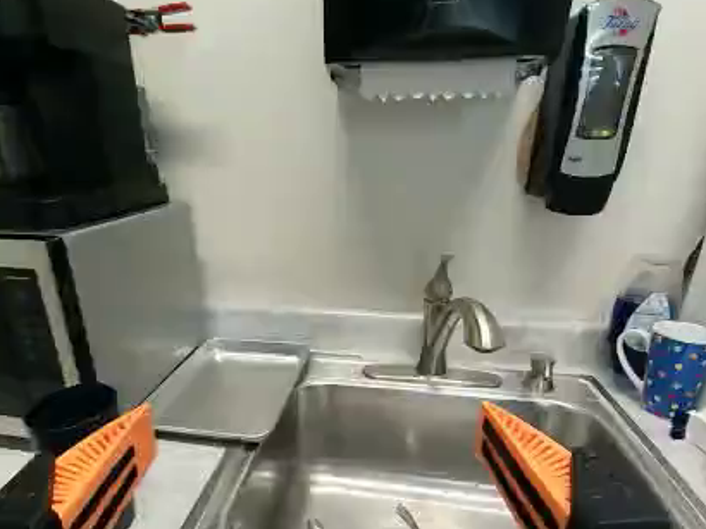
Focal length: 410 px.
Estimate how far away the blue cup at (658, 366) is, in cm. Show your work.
True span ~ 13.7 cm
Edges: (643, 401), (679, 323)
Span in pixels = sqrt((679 - 643)**2 + (401 - 323)**2) = 86 px
Distance from the camera = focal length * true span / span in pixels = 410 * 13.7 / 86 = 65.3 cm
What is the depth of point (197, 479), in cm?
56.0
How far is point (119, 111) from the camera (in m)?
0.60
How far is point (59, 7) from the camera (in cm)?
47.5
